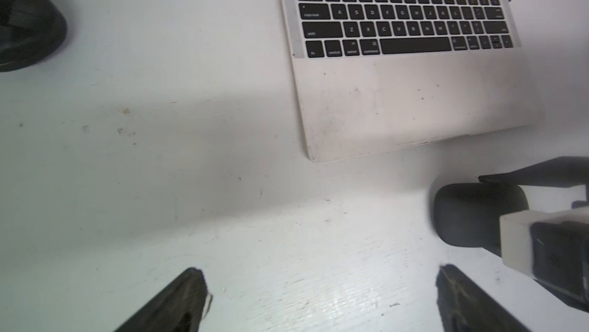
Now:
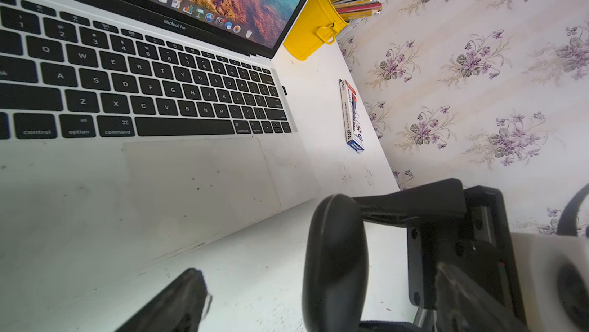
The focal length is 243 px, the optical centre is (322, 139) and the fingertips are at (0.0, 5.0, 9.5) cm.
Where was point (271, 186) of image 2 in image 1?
[485, 104]
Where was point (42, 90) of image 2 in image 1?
[333, 23]
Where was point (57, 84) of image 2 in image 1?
[339, 18]
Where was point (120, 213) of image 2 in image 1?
[376, 109]
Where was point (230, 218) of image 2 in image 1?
[447, 126]
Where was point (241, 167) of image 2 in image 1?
[457, 83]
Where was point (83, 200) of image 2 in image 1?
[358, 97]
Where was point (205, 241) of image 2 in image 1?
[428, 141]
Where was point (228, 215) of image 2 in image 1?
[445, 123]
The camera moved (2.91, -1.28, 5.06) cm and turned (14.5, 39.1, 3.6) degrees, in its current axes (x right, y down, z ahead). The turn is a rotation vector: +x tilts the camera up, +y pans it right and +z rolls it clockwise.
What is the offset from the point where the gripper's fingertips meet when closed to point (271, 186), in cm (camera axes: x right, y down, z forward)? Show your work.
In image 1: (485, 104)
Lens distortion: small
Corrected for the turn = (485, 104) rotated by (-14.5, -39.1, -3.6) degrees = (299, 165)
Parallax in x = 299 - 271 = 28 px
Pixels from centre = 299 - 322 = -23 px
Depth = (focal length * move right - pixels from centre * move ahead) / parallax = (243 * 2.91 - (-23) * 5.06) / 28 = (707.13 - (-116.38)) / 28 = 823.51 / 28 = 29.4 cm
Right of the camera: about -6.2 cm
Down from the camera: about 5.2 cm
Offset = (right, down, depth) - fingertips = (-6.2, 5.2, 29.4) - (0.0, 5.0, 9.5) = (-6.2, 0.2, 19.9) cm
Between the fingers? no
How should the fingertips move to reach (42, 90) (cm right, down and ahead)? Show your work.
In image 1: (333, 23)
Lens distortion: small
Corrected for the turn = (333, 23) rotated by (-14.5, -39.1, -3.6) degrees = (142, 81)
Parallax in x = 142 - 42 = 100 px
Pixels from centre = 142 - 322 = -180 px
Depth = (focal length * move right - pixels from centre * move ahead) / parallax = (243 * 2.91 - (-180) * 5.06) / 100 = (707.13 - (-910.8)) / 100 = 1617.93 / 100 = 16.2 cm
Right of the camera: about -18.8 cm
Down from the camera: about -3.1 cm
Offset = (right, down, depth) - fingertips = (-18.8, -3.1, 16.2) - (0.0, 5.0, 9.5) = (-18.8, -8.1, 6.7) cm
Between the fingers? no
